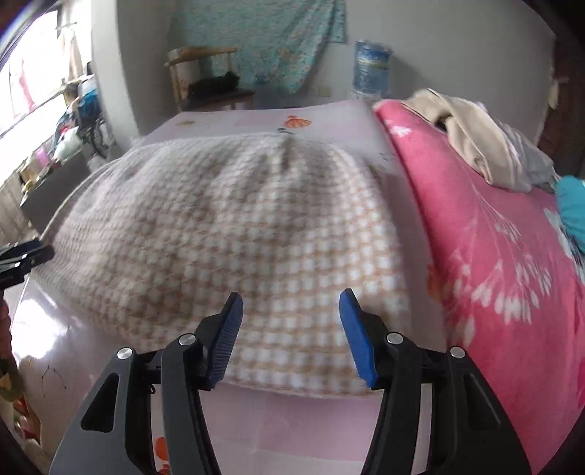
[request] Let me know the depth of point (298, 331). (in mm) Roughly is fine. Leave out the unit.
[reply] 135
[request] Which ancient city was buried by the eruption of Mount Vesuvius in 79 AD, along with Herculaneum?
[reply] Pompeii
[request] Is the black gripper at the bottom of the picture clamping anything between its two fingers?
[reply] No, its fingers are apart
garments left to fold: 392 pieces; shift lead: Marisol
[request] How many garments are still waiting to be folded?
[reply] 392 pieces
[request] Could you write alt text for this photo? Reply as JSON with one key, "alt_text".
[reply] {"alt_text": "An open black gripper in front of a beige and white textured cloth item spread on a shiny surface, with bright pink patterned fabric to the right."}
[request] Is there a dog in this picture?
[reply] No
